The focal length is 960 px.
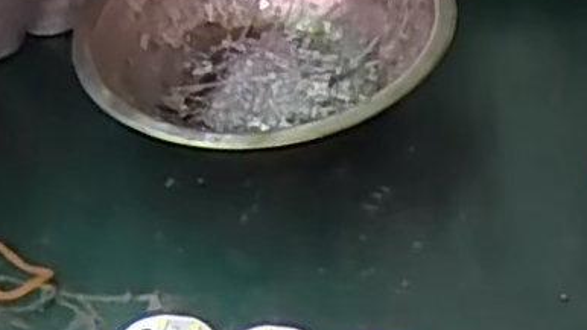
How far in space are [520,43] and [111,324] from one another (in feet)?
0.658

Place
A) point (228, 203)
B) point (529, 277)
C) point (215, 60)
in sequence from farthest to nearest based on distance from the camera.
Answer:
point (215, 60), point (228, 203), point (529, 277)

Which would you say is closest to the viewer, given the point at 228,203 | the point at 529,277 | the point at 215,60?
the point at 529,277

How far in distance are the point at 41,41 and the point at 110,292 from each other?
15.4cm

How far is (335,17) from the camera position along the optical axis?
0.374m

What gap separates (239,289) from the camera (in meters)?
0.290

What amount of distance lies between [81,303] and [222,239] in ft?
0.160

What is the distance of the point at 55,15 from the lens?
398mm

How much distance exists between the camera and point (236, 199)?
323mm

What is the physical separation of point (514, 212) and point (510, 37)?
103 millimetres

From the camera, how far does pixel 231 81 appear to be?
0.362 metres

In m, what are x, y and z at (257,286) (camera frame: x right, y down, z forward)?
(-0.011, 0.037, 0.289)

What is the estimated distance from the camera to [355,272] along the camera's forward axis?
11.50 inches

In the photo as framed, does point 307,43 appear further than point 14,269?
Yes

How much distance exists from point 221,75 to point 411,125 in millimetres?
77

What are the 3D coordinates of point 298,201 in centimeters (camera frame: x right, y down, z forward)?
(0.2, 1.2, 32.1)

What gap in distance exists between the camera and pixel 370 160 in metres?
0.331

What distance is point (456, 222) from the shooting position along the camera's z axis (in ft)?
1.008

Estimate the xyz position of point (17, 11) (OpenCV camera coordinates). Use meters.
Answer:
(-0.110, -0.061, 0.385)

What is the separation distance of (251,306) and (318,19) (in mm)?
138

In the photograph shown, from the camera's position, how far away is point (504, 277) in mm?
290

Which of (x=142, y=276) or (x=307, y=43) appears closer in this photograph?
(x=142, y=276)

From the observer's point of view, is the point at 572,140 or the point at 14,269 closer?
the point at 14,269
